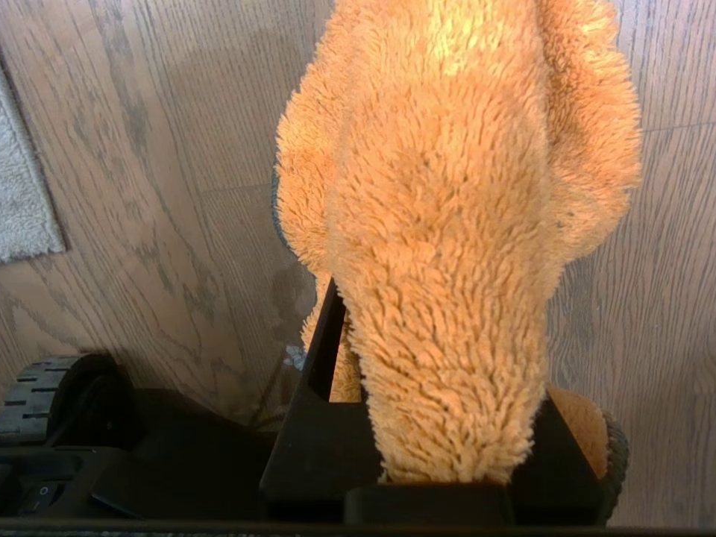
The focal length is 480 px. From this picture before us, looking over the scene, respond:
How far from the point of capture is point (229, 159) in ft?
1.496

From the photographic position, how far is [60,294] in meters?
0.518

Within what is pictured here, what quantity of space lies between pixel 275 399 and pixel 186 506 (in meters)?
0.198

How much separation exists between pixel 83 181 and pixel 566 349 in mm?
535

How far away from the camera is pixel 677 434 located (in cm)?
58.5

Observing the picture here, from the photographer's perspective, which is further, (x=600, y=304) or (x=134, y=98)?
(x=600, y=304)

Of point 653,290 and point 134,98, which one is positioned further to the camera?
point 653,290

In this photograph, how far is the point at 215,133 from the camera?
1.466 ft

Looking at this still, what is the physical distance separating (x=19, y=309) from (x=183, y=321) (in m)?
0.179

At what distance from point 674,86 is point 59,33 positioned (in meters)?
0.546

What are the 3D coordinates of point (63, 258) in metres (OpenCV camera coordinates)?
(-0.307, -0.011, 0.500)

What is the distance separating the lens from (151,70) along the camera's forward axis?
16.79 inches

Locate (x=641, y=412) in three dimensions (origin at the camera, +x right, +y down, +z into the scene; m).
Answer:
(0.343, 0.175, 0.576)

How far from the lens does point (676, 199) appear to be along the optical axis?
0.467 m

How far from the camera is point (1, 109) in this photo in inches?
17.01

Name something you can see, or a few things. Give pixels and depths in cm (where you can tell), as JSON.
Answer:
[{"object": "wheel", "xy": [35, 387], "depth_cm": 44.8}, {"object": "fluffy orange-tan cloth", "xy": [453, 186]}]

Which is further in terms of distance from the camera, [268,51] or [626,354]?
[626,354]

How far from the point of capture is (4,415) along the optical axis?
43.5 centimetres
